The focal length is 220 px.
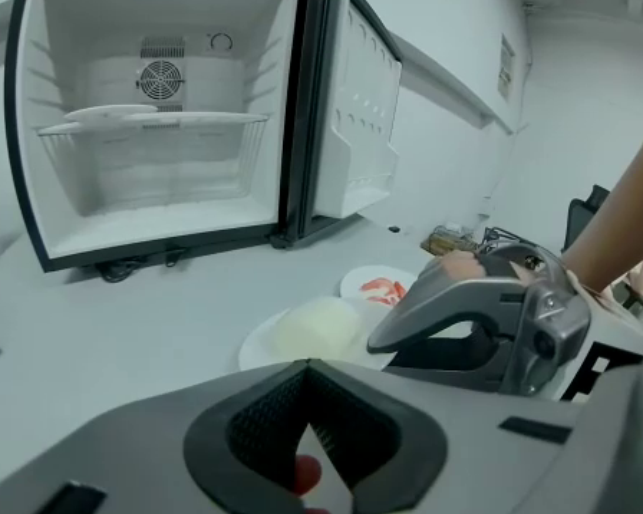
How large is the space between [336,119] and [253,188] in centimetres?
21.4

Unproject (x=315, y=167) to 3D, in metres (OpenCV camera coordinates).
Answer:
(-0.009, -0.141, 0.325)

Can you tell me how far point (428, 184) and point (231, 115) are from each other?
1.631 meters

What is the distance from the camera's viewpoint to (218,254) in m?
0.357

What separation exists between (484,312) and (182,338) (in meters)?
0.283

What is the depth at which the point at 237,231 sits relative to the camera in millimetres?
350

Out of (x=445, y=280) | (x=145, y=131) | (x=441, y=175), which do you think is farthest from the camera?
(x=441, y=175)

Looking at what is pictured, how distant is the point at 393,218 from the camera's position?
5.020 ft

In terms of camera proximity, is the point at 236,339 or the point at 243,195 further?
the point at 243,195

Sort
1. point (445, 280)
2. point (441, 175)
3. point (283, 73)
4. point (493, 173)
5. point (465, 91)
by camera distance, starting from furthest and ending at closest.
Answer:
point (493, 173) → point (441, 175) → point (465, 91) → point (283, 73) → point (445, 280)

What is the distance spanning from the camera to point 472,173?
1.860 m

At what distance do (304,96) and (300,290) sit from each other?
284 mm

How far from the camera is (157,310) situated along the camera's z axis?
0.232 m

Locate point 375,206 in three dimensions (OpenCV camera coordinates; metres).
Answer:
(0.346, -0.325, 1.357)

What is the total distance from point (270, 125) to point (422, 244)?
1.913 m

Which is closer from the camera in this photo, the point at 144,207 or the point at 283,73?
the point at 283,73

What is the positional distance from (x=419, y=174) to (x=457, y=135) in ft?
1.792

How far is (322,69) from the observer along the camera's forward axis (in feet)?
0.812

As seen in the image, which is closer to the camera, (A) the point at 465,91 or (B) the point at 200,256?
(B) the point at 200,256

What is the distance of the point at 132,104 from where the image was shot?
0.928 feet

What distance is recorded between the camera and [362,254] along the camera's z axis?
0.431 metres

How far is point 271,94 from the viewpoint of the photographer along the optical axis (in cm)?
29.7

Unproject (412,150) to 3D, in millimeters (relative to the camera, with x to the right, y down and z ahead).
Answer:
(608, -699, 1301)
